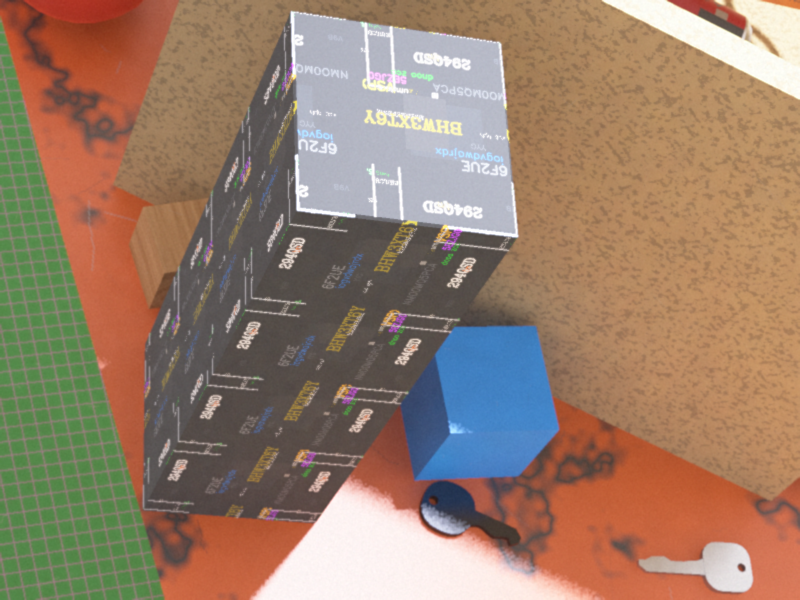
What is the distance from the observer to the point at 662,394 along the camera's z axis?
81.1cm

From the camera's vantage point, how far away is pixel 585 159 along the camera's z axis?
28.09 inches

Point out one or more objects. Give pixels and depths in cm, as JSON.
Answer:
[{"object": "box", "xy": [325, 266], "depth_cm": 60.4}, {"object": "cube", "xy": [480, 405], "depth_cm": 77.2}]

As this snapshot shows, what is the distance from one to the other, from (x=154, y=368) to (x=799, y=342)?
0.240m

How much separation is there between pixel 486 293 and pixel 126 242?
14.5cm

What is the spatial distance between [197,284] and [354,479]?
127 mm

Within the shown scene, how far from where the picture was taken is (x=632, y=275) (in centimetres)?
75.7

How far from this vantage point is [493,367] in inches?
30.79

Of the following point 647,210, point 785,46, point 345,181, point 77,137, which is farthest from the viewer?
point 785,46

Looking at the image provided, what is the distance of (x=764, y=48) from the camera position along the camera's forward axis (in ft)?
3.163

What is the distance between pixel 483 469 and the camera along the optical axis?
2.629 feet

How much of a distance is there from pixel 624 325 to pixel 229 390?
18.1 centimetres

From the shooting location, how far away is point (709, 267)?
2.421 ft

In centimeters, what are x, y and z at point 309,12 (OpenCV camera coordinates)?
(-3.1, -9.9, 70.0)

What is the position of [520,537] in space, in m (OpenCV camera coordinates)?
(0.047, 0.093, 0.798)

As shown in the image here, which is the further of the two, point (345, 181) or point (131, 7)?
point (131, 7)

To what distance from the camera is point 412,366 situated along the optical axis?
664 mm

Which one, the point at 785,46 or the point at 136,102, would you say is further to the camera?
the point at 785,46
